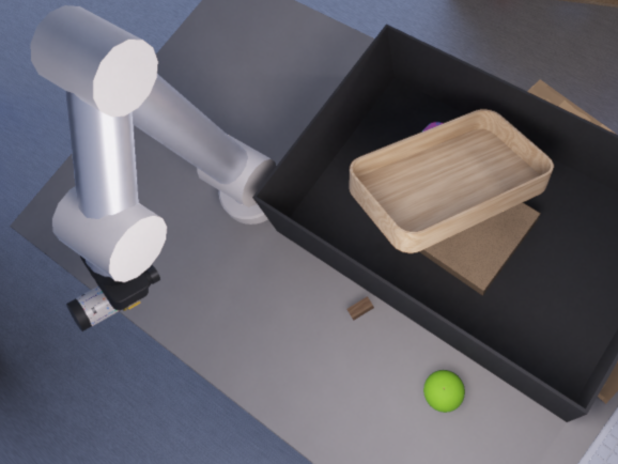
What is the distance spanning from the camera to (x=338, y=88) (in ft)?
3.702

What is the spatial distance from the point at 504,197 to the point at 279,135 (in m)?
0.517

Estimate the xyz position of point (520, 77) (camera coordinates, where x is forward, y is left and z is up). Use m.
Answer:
(2.144, -0.712, 0.521)

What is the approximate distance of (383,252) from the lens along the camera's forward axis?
1.187 m

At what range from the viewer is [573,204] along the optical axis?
3.755 ft

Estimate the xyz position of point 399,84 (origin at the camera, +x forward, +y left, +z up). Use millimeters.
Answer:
(1297, -183, 298)

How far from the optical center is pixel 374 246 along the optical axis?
119.4cm

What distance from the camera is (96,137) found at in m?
0.771

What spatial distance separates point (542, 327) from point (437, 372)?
0.650 ft

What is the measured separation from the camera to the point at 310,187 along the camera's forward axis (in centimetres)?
125.5

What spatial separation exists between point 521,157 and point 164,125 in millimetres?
584

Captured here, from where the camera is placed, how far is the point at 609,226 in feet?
3.672

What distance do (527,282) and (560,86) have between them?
4.031 feet

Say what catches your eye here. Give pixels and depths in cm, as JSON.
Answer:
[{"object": "tray", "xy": [448, 179], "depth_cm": 104.4}, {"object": "block", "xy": [360, 308], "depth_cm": 114.2}]

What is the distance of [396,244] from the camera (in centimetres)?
95.3
